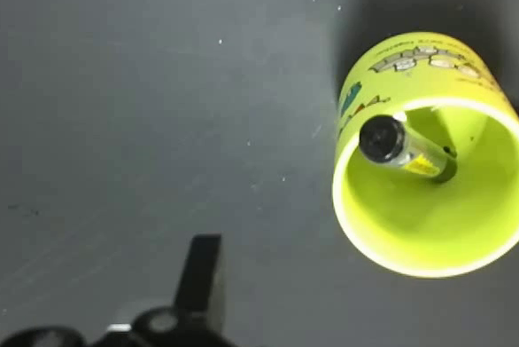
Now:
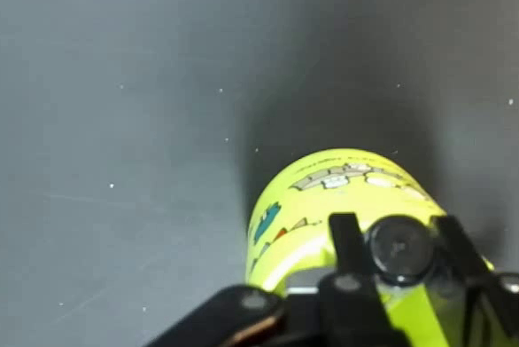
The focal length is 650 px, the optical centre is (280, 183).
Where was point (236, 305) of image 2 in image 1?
on the gripper
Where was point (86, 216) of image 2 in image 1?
[202, 67]
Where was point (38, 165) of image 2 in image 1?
[164, 24]
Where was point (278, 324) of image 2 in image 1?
on the gripper
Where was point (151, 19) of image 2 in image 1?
out of view
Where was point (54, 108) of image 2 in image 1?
out of view
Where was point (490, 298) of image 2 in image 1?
on the gripper
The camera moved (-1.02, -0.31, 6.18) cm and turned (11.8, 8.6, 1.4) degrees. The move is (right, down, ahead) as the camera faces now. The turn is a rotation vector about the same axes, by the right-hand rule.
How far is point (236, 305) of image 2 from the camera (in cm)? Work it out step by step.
Match in image 1: it moves with the camera, so can't triangulate
Depth ≈ 11.7 cm
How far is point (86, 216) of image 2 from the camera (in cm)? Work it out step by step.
Match in image 1: (202, 67)
Lens distortion: small
Corrected for the turn = (202, 67) rotated by (-11.8, -8.6, -1.4) degrees = (101, 204)
Shift in x = 101 - 86 = 15 px
Pixels from centre = 101 - 280 = -179 px
Depth = (focal length × move right - pixels from centre × move ahead) / shift = (650 × (-1.02) - (-179) × 6.18) / 15 = (-663 - (-1106.22)) / 15 = 443.22 / 15 = 29.5 cm
